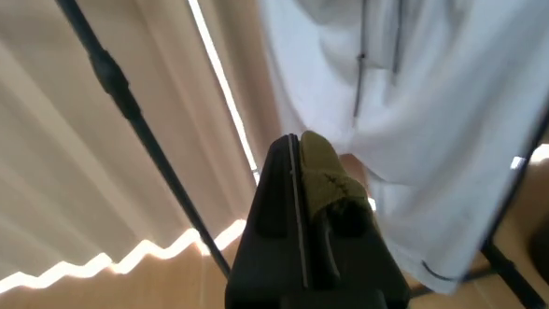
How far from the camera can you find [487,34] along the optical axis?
0.248m

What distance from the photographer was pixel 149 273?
1.083 metres

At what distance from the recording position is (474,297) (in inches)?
31.31

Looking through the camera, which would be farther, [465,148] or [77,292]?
[77,292]

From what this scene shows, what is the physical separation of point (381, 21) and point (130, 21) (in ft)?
1.611

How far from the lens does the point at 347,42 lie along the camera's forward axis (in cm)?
45.1

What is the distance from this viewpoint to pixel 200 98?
72.6 centimetres

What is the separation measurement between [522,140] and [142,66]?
67.1 cm

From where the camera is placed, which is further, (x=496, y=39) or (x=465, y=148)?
(x=465, y=148)

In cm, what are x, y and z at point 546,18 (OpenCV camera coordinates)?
(20.3, -10.2, 22.4)

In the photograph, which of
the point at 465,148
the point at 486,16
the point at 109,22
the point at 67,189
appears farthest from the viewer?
the point at 67,189

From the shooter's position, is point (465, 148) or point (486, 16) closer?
point (486, 16)

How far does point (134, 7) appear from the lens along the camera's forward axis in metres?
0.579

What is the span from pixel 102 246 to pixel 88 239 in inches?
2.42

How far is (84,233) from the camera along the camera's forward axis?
3.233 feet

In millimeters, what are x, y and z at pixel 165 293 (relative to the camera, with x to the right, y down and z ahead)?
(-372, 476, 1020)

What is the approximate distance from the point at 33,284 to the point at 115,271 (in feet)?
0.976

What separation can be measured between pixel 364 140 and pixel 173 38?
1.450ft

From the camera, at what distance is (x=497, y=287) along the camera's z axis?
803 millimetres

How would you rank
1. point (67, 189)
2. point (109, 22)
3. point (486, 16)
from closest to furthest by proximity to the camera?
point (486, 16) → point (109, 22) → point (67, 189)

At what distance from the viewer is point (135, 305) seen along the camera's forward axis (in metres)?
1.011

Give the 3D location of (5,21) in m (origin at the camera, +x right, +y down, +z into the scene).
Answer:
(-0.502, -0.247, 0.563)

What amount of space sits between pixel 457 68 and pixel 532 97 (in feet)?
0.219
